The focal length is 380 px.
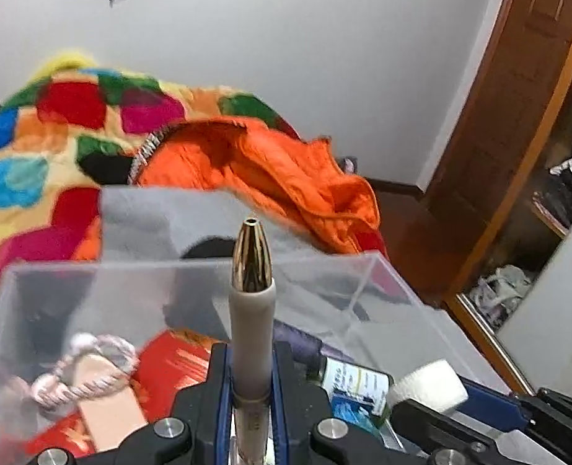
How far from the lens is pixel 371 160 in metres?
2.316

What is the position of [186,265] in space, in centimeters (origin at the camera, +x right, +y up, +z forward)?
(-5.8, -1.9, 21.6)

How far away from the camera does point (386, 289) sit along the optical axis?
272mm

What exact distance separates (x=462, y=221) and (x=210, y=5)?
5.992ft

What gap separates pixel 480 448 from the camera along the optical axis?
0.119 metres

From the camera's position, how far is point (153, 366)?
196 mm

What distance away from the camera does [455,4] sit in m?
1.783

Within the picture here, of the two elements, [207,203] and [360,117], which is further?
[360,117]

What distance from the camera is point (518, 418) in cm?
15.1

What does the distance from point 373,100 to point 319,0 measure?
672 millimetres

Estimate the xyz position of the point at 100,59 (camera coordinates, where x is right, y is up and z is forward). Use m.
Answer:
(-0.769, 0.752, 1.361)

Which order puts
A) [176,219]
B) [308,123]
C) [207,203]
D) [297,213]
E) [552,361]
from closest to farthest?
1. [176,219]
2. [207,203]
3. [297,213]
4. [552,361]
5. [308,123]

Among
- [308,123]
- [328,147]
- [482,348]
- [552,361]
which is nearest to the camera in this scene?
[328,147]

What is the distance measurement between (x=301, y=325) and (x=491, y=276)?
1.476 metres

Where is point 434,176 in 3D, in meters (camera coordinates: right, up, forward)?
(1.008, 0.388, 2.434)

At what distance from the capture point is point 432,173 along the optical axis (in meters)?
2.480

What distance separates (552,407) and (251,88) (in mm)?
1792

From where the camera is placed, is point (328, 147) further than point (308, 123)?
No

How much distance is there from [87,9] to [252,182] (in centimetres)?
132.4

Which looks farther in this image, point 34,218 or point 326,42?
point 326,42

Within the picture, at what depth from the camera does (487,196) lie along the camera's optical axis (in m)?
1.998

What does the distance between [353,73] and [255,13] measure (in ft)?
2.068

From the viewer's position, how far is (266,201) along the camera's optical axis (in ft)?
1.666
